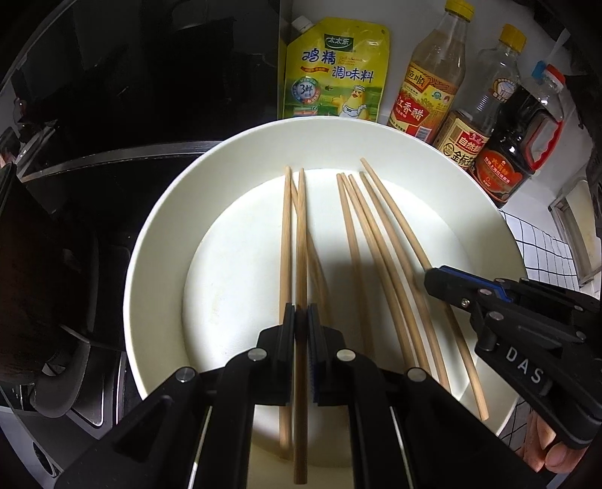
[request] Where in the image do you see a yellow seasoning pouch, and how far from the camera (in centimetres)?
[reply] (x=334, y=75), 21.8 centimetres
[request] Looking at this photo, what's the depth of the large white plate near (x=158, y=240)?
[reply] 12.6 centimetres
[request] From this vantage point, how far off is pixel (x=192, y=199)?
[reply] 15.0 centimetres
